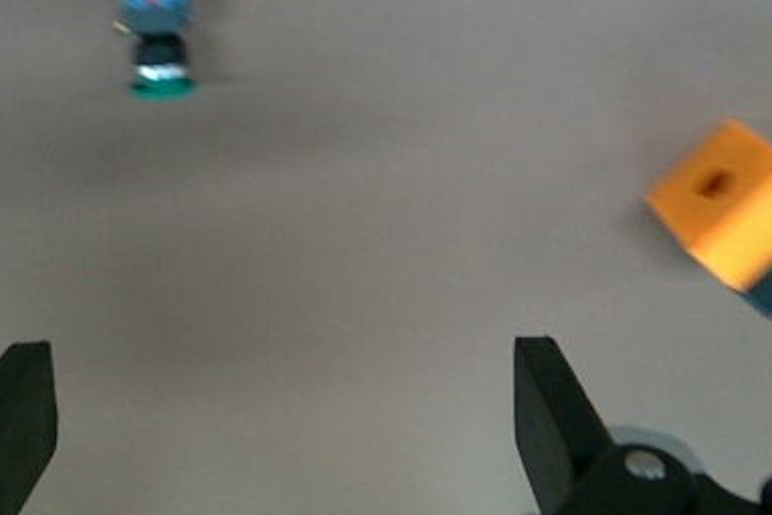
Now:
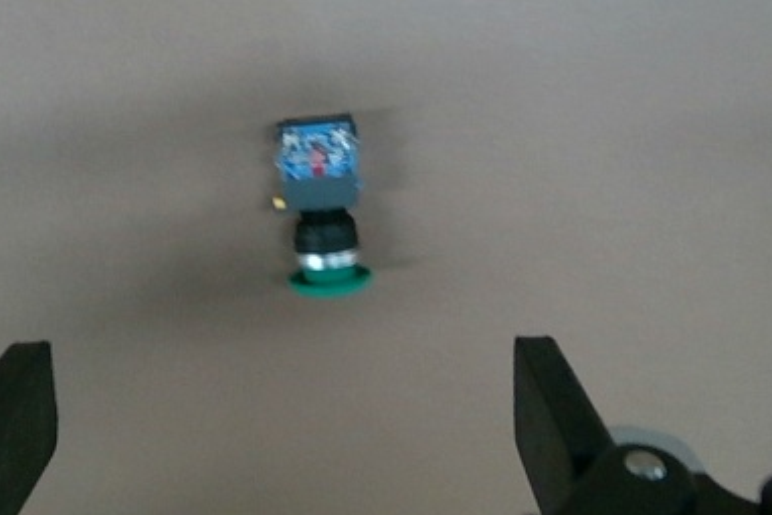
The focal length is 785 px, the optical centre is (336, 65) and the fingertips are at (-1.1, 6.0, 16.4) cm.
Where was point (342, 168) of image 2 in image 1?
[173, 2]
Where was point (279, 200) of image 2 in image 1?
[121, 25]
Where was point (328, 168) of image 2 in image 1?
[161, 2]
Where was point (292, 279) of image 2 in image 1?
[132, 86]
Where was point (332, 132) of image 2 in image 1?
out of view
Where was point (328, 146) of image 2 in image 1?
out of view
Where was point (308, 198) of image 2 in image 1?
[145, 25]
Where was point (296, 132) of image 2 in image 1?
out of view
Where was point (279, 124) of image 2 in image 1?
out of view
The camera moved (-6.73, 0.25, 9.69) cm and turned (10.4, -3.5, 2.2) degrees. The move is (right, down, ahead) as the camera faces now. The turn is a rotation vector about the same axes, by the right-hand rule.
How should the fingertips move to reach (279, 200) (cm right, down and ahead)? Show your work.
In image 1: (121, 25)
Lens distortion: small
With the camera's turn undone = (121, 25) rotated by (-10.4, 3.5, -2.2) degrees = (172, 175)
Parallax in x = 172 − 279 = -107 px
Pixels from centre = 172 − 336 = -164 px
Depth = (focal length × move right − pixels from centre × move ahead) ÷ parallax = (785 × (-6.73) − (-164) × 9.69) ÷ (-107) = (-5283.05 − (-1589.16)) ÷ (-107) = -3693.89 ÷ (-107) = 34.5 cm
Right of the camera = (x − centre x) × depth ÷ focal length = (279 − 336) × 34.5 ÷ 785 = -2.5 cm
Down from the camera = (y − centre y) × depth ÷ focal length = (200 − 65) × 34.5 ÷ 785 = 5.9 cm
Offset = (right, down, depth) − fingertips = (-2.5, 5.9, 34.5) − (-1.1, 6.0, 16.4) = (-1.4, -0.1, 18.1) cm
Between the fingers? no
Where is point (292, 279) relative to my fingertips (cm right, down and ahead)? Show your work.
In image 1: (132, 86)
Lens distortion: small
With the camera's turn undone = (132, 86) rotated by (-10.4, 3.5, -2.2) degrees = (182, 237)
Parallax in x = 182 − 292 = -110 px
Pixels from centre = 182 − 336 = -154 px
Depth = (focal length × move right − pixels from centre × move ahead) ÷ parallax = (785 × (-6.73) − (-154) × 9.69) ÷ (-110) = (-5283.05 − (-1492.26)) ÷ (-110) = -3790.79 ÷ (-110) = 34.5 cm
Right of the camera = (x − centre x) × depth ÷ focal length = (292 − 336) × 34.5 ÷ 785 = -1.9 cm
Down from the camera = (y − centre y) × depth ÷ focal length = (279 − 65) × 34.5 ÷ 785 = 9.4 cm
Offset = (right, down, depth) − fingertips = (-1.9, 9.4, 34.5) − (-1.1, 6.0, 16.4) = (-0.8, 3.4, 18.1) cm
Between the fingers? no
